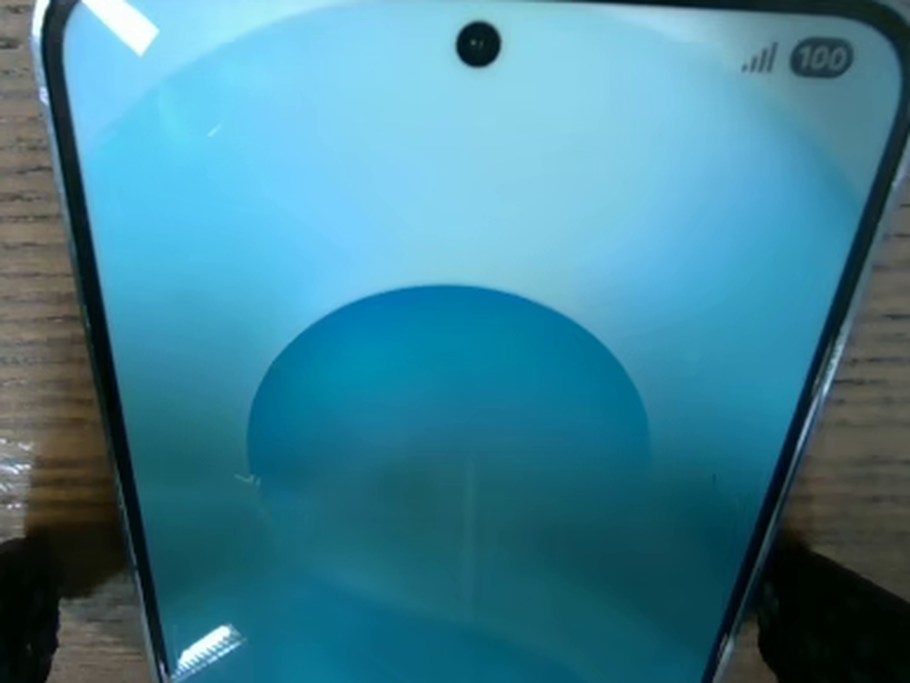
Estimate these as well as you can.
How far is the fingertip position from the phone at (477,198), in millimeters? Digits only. 52
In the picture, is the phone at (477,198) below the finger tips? no
